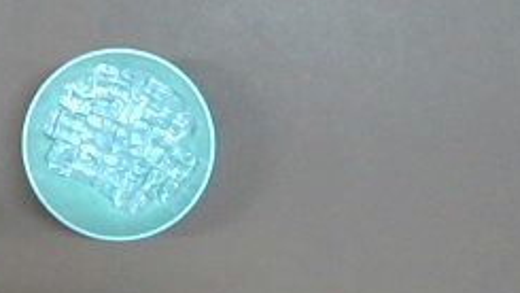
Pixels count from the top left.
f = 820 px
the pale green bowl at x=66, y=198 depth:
59.9 centimetres
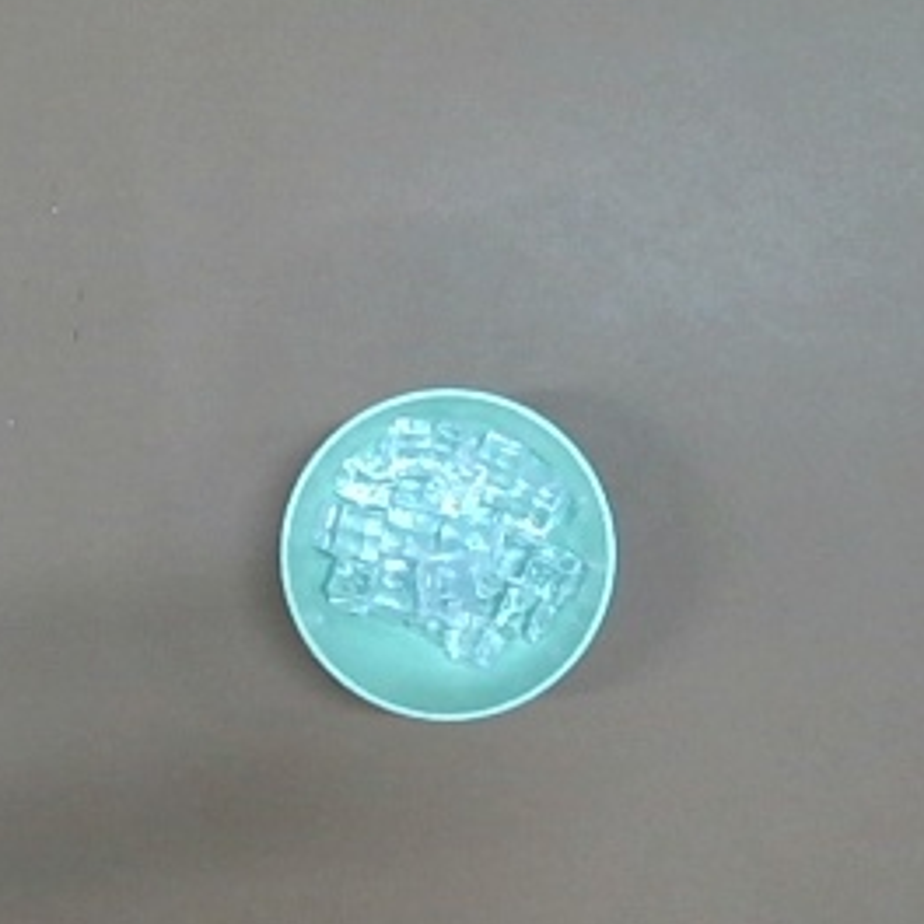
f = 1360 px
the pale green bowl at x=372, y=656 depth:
57.5 centimetres
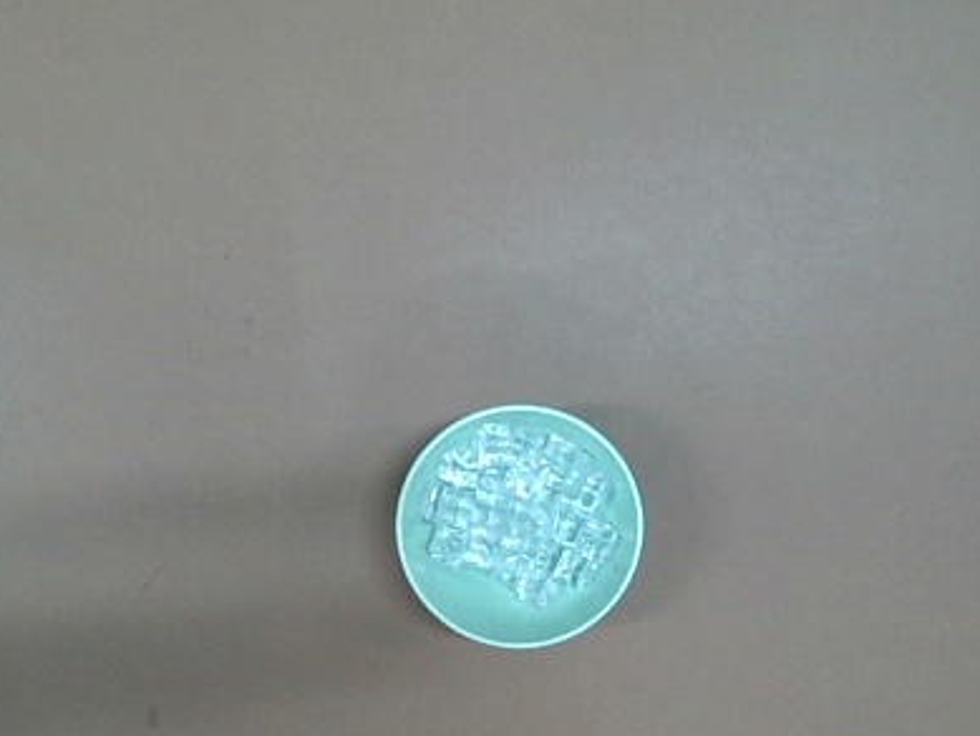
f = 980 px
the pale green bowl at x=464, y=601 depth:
56.0 centimetres
